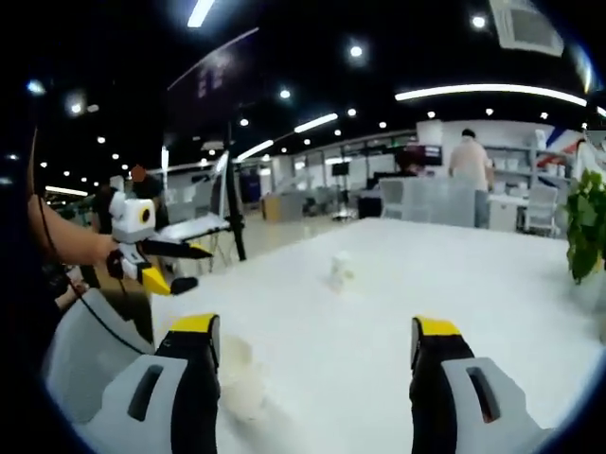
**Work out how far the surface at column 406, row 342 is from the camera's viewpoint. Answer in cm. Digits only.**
25.6

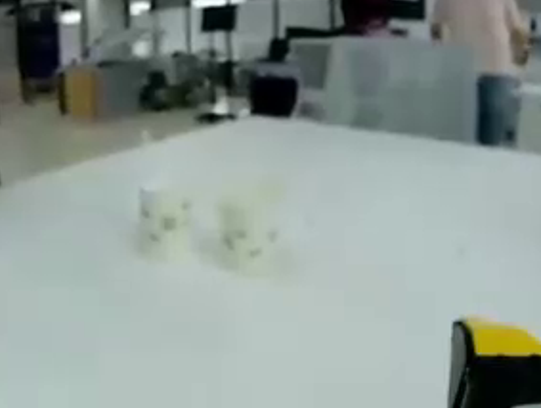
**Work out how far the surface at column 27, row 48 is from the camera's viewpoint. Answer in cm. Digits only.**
482.1

